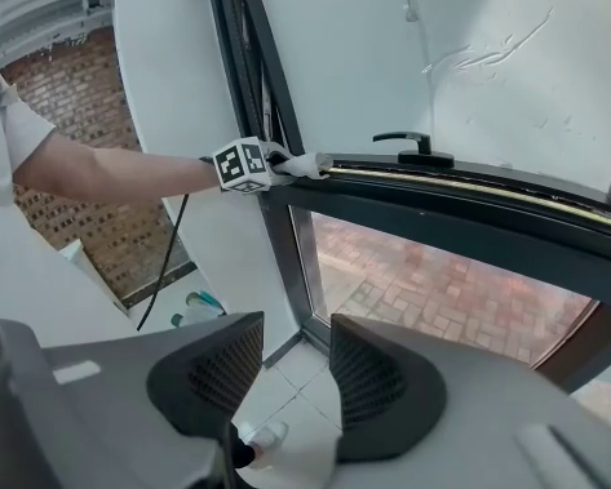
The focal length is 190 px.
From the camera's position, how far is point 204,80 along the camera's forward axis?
14.04 inches

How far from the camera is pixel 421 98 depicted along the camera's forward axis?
10.51 inches

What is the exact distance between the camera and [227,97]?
41.3 cm

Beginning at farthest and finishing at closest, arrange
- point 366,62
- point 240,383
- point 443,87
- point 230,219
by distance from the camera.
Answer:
point 230,219 → point 366,62 → point 443,87 → point 240,383

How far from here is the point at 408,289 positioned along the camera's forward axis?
1256 mm

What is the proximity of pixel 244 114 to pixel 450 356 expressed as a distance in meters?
0.58

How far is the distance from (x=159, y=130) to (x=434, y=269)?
1.70 meters

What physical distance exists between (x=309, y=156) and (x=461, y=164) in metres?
0.29

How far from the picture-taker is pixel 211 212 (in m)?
0.51

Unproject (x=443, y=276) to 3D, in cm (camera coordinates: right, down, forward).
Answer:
(99.2, 25.3, 125.2)

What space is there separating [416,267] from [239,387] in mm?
1565

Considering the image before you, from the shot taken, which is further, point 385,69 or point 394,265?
point 394,265

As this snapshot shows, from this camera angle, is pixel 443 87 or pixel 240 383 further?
pixel 443 87

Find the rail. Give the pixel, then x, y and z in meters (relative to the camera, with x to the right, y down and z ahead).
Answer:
[470, 201], at (0.227, -0.052, 0.218)

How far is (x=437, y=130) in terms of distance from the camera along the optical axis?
0.29 meters

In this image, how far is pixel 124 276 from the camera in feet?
4.15

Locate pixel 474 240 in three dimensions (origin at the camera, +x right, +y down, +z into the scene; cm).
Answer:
(24.8, 0.1, 23.7)

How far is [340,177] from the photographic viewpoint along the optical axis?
0.37 meters
